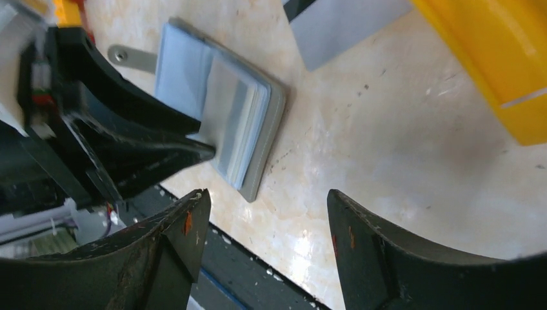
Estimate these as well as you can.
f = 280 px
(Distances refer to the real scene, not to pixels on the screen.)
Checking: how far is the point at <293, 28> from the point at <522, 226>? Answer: 159 mm
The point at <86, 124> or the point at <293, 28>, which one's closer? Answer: the point at <86, 124>
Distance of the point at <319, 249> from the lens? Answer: 202 mm
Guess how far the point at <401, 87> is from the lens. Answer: 143 mm
